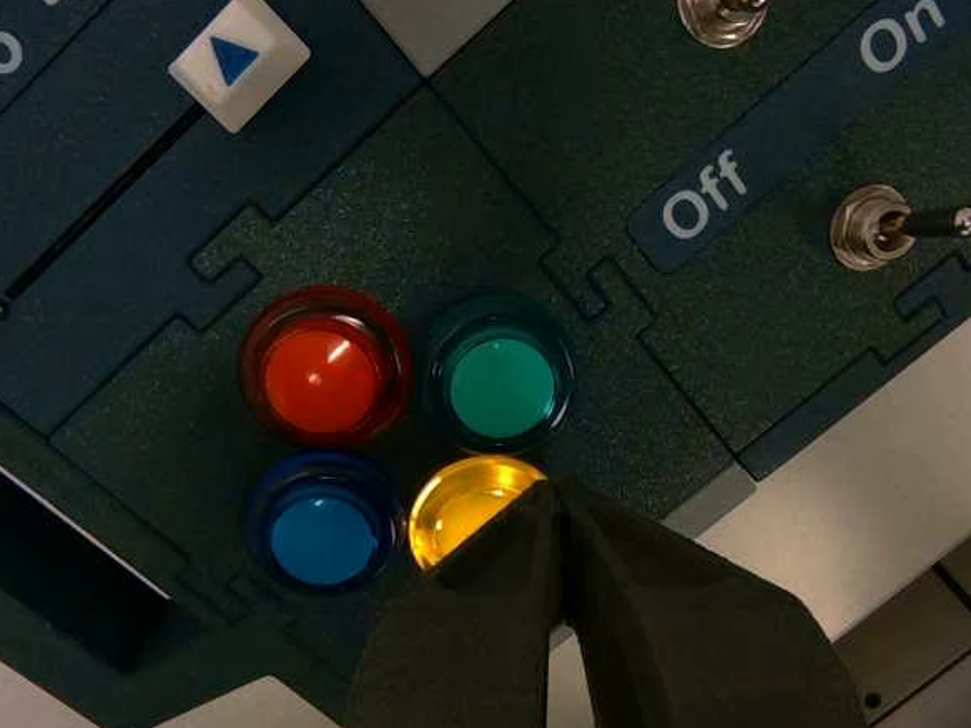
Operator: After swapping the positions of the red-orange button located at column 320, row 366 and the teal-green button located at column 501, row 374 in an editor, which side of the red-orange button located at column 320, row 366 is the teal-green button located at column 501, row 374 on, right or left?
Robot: left
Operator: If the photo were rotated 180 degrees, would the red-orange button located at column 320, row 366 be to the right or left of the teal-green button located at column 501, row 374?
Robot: right
